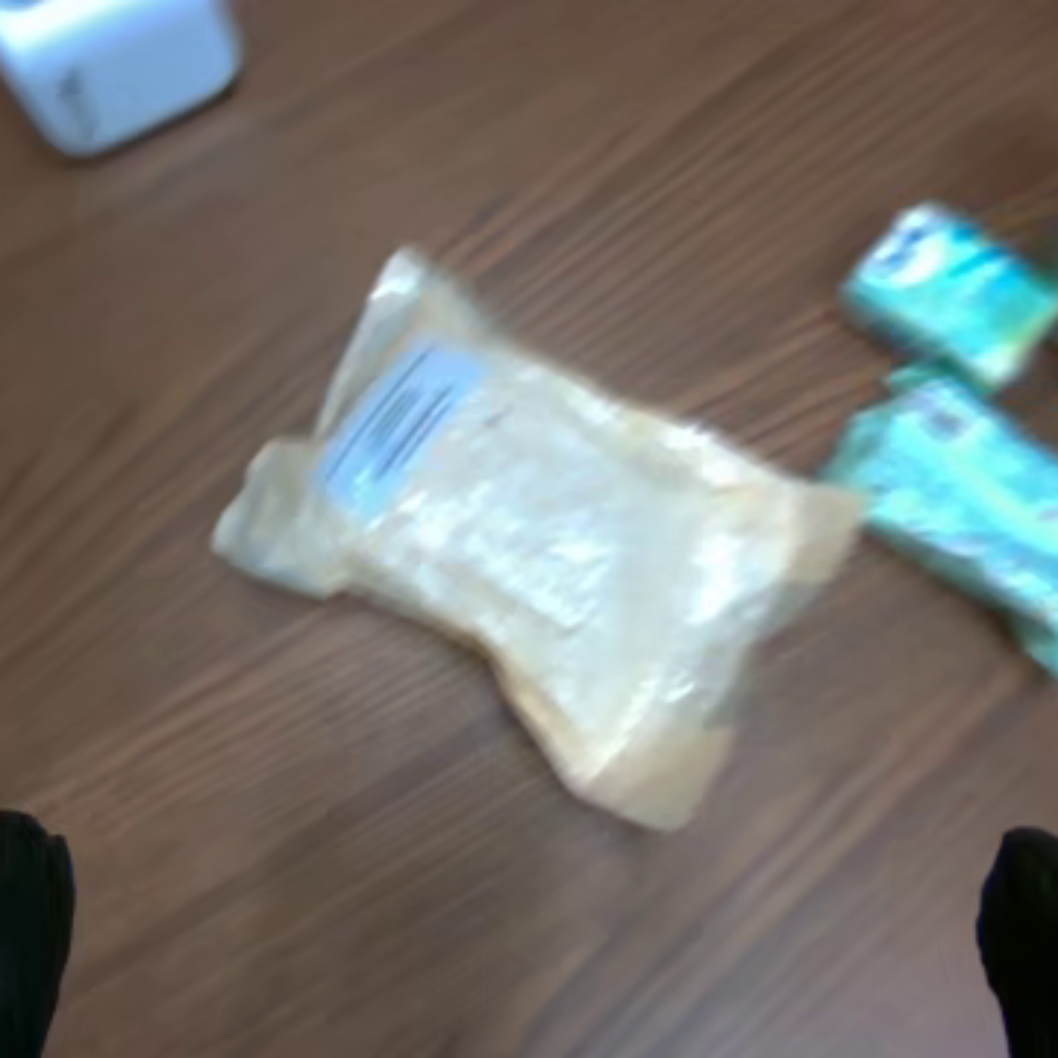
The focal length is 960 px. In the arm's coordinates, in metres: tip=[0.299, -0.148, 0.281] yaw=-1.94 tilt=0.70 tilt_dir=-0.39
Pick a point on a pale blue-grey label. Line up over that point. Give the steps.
Pale blue-grey label: at (392, 424)
Going straight down, the gripper lands at: (498, 795)
Offset right in the image ≈ -0.042 m
Offset up in the image ≈ 0.136 m
Image right, in the arm's axes = (cos(yaw), sin(yaw)) = (cos(-1.94), sin(-1.94)) = (-0.361, -0.933)
Image up, in the arm's axes = (-sin(yaw), cos(yaw)) = (0.933, -0.361)
Move = offset right × image right + offset up × image up = -0.042 × (-0.361, -0.933) + 0.136 × (0.933, -0.361) = (0.142, -0.010) m
New position = tip + move = (0.299, -0.148) + (0.142, -0.010) = (0.441, -0.158) m
Distance to move = √(0.142² + (-0.010)²) = 0.142 m
Lined up to begin with (within 0.02 m)? 0.142 ≥ 0.02, so no
